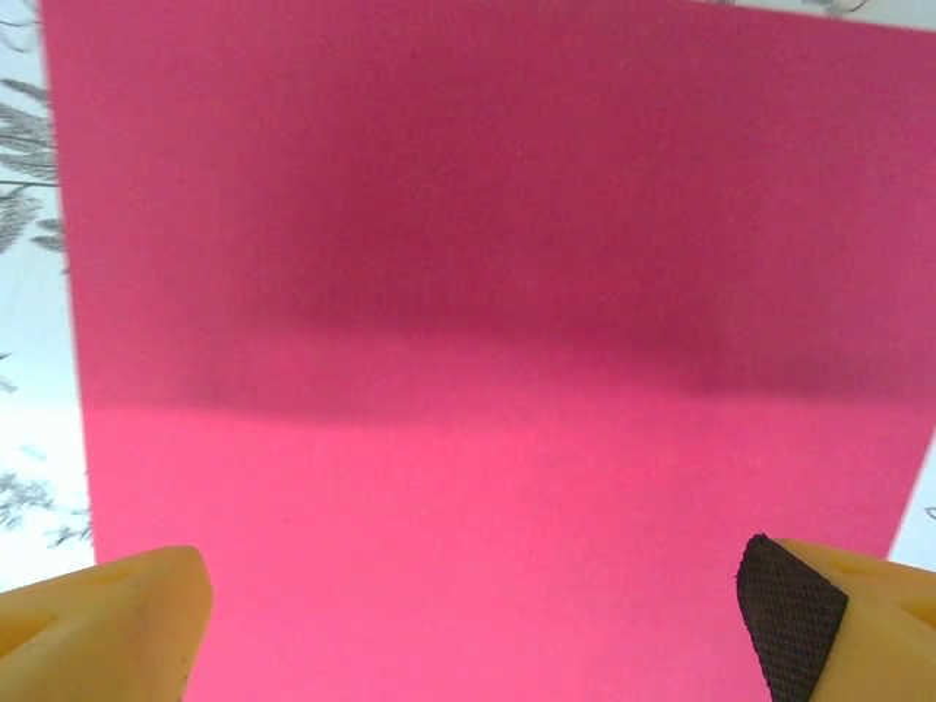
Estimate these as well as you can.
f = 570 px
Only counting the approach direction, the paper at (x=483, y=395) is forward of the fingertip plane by 3.9 centimetres.
